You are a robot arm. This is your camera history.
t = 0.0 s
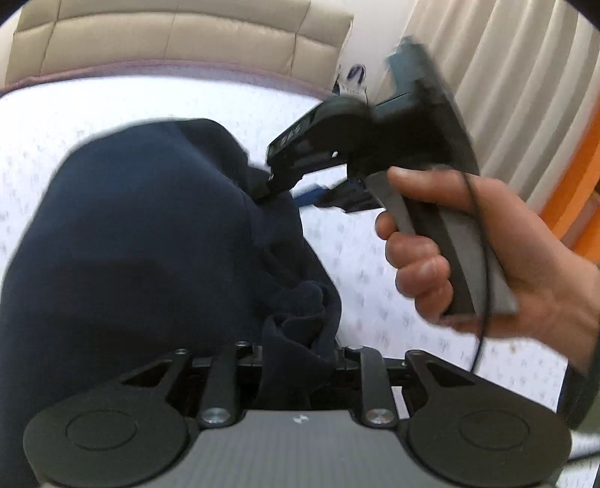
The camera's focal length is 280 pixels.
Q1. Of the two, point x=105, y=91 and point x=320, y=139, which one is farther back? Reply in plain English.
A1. Point x=105, y=91 is further.

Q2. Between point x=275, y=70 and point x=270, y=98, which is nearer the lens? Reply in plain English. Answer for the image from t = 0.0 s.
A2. point x=270, y=98

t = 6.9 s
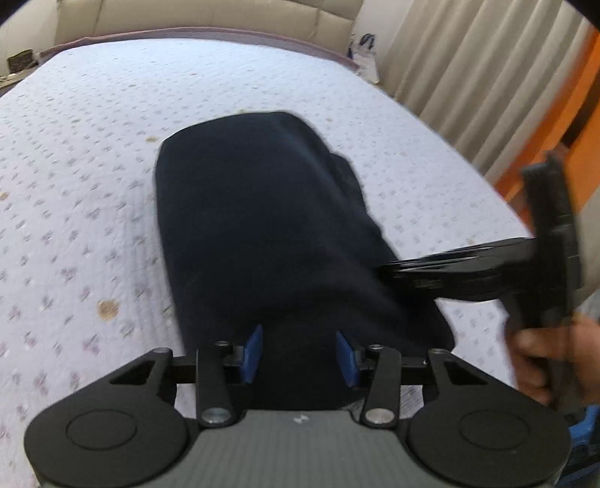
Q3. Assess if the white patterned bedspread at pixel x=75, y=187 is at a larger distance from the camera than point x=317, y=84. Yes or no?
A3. No.

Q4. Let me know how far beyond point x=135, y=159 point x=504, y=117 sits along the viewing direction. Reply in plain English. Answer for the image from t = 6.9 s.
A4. 76.3 centimetres behind.

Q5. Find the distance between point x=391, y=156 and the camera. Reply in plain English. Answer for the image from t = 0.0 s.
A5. Somewhere near 14.6 centimetres.

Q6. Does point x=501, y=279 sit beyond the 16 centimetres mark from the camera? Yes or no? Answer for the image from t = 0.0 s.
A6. No.

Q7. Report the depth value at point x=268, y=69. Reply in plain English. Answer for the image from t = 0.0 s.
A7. Close to 119.2 centimetres.

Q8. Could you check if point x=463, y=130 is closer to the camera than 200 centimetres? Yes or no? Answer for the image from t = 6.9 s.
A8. Yes.

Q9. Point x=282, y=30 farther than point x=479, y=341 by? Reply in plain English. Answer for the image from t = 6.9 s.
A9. 94.6 centimetres more distance.

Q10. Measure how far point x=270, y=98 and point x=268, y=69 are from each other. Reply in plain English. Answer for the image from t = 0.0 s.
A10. roughly 38.7 centimetres

